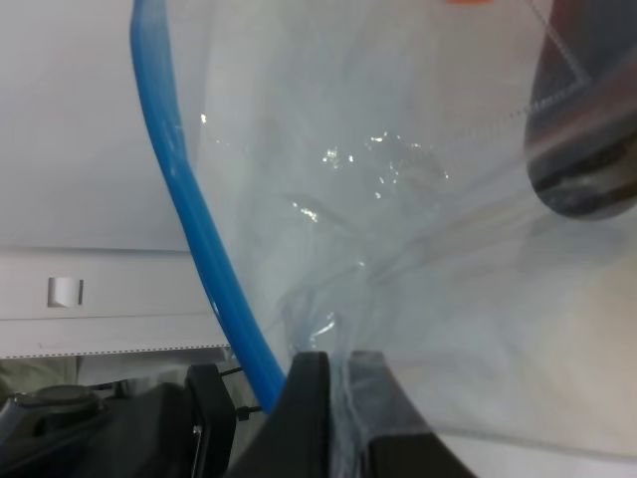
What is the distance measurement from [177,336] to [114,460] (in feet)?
5.317

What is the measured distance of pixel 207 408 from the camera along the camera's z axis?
0.587m

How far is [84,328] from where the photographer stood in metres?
1.527

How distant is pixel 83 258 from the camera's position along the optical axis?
1.357 metres

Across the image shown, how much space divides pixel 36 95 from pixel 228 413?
0.447 m

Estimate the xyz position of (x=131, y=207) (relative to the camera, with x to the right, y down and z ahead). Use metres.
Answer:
(-0.295, -0.050, 0.951)

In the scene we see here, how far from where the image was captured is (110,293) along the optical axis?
4.838 feet

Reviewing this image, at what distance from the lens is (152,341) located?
5.380 ft

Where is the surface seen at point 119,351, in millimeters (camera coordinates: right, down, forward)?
(-530, 294, 1613)

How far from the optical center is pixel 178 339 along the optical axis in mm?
1672

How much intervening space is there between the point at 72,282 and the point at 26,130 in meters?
0.694

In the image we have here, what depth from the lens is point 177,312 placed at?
5.256ft

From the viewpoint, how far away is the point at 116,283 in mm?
1452

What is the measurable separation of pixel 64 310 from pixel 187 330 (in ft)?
1.077

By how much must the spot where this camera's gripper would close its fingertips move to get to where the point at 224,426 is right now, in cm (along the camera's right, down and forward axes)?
(-9.4, 14.9, 46.2)

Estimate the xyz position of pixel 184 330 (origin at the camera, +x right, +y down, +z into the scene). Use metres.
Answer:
(-0.371, 0.247, 1.657)

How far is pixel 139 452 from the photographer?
4.20 inches

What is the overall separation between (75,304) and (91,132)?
0.765 m

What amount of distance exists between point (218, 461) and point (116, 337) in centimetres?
108.9
